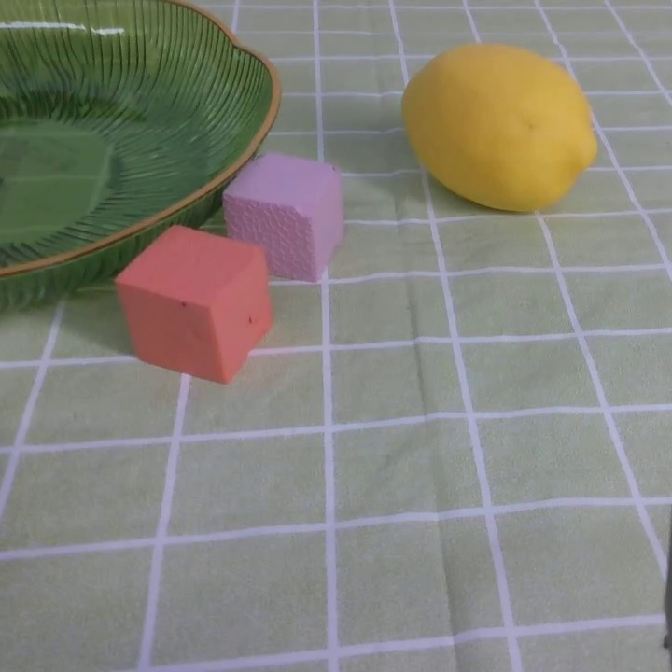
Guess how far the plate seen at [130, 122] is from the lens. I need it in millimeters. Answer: Depth: 419 millimeters.
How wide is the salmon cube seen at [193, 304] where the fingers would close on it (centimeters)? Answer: Close to 5.8 centimeters.
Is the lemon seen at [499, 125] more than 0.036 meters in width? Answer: yes
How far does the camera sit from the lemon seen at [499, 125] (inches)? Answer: Maybe 13.6 inches.
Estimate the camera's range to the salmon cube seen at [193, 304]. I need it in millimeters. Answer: Its depth is about 275 millimeters.
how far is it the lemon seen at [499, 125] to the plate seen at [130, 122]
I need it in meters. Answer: Roughly 0.194 meters in a straight line.
